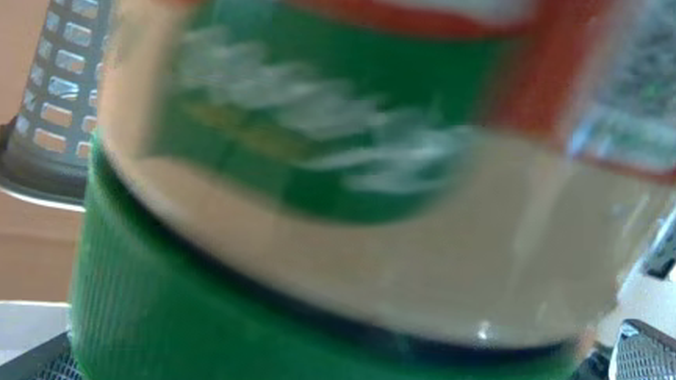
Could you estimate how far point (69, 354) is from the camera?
81 mm.

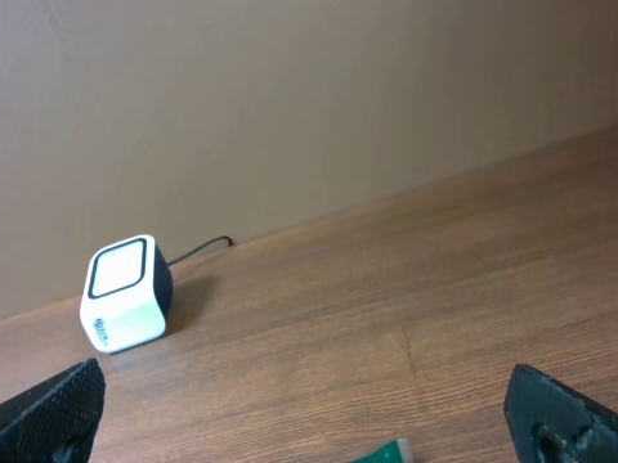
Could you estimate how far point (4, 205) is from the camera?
595 mm.

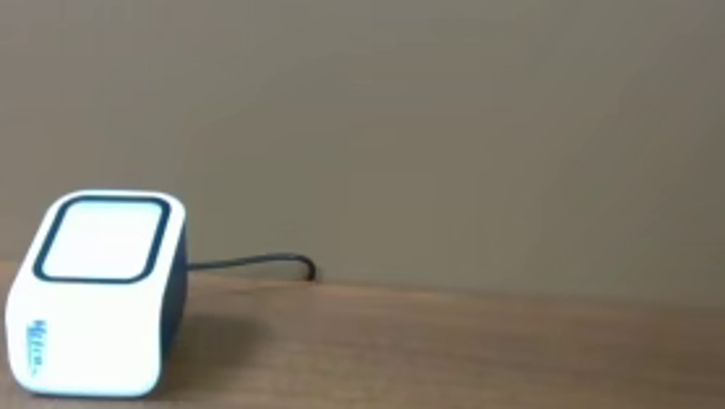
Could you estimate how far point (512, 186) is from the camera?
602 mm.

